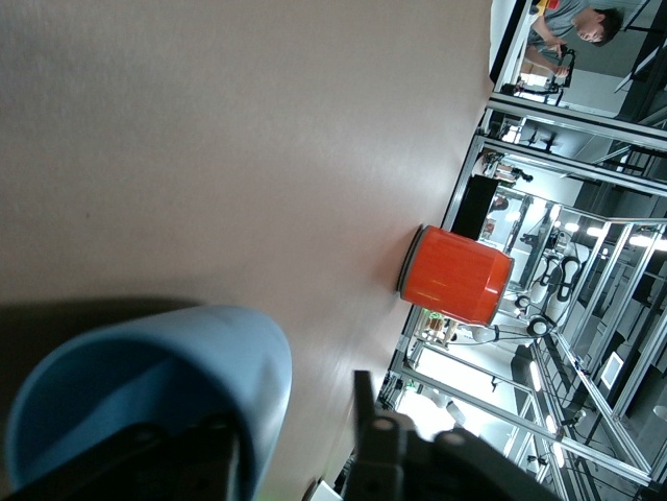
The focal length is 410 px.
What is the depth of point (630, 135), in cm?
106.5
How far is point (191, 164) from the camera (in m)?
0.169
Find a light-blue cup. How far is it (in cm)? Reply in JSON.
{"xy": [172, 370], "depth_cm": 18.6}
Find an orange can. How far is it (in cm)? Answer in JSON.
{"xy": [454, 277], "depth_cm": 81.2}
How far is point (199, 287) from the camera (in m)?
0.206
